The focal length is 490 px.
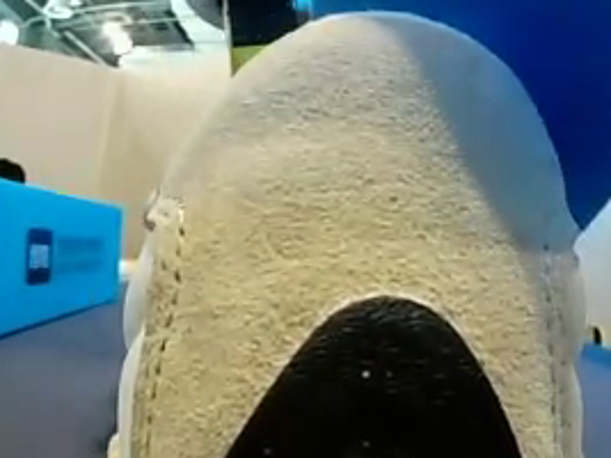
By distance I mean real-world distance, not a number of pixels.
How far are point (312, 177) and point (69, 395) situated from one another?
0.856 ft

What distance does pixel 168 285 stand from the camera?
62 mm

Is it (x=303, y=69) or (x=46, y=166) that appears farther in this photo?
(x=46, y=166)

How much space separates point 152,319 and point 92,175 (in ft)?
9.331

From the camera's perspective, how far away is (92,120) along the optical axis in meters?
2.594

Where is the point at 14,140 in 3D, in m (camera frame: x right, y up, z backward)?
(-1.568, 0.508, -2.251)

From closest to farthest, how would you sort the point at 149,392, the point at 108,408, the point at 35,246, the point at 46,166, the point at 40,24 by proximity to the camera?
1. the point at 149,392
2. the point at 108,408
3. the point at 35,246
4. the point at 46,166
5. the point at 40,24

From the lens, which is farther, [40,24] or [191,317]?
[40,24]

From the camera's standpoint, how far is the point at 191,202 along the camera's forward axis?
65 millimetres

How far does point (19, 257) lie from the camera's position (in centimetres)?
40.4

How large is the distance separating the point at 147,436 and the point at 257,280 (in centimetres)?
2.5

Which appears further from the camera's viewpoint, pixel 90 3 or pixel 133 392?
pixel 90 3

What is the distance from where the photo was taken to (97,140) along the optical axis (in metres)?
2.621

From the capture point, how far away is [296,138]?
2.57 inches

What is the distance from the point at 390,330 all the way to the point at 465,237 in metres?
0.018

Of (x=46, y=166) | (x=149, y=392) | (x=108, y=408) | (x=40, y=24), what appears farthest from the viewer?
(x=40, y=24)

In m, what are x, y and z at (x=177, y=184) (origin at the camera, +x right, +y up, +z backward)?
(-0.018, 0.007, -0.067)

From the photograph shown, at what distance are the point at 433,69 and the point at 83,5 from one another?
6.846 metres

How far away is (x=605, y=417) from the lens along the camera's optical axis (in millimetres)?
244

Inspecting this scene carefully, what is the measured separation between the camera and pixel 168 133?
2.620m

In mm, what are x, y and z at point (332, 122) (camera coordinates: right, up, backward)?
(4, 15, -66)

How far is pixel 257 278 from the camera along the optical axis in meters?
0.060
